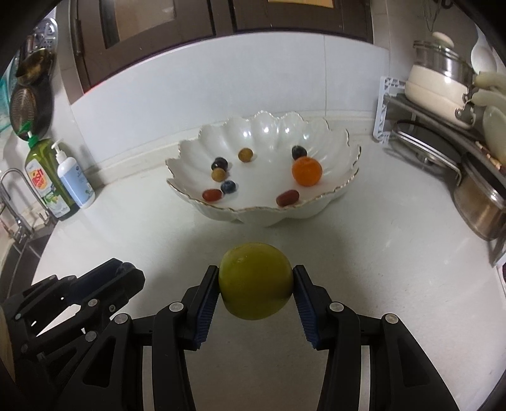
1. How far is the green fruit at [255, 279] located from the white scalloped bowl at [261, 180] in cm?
22.8 cm
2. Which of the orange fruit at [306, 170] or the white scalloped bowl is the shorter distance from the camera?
The orange fruit
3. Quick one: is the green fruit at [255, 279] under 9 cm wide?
Yes
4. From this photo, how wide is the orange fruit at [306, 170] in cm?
4.5 cm
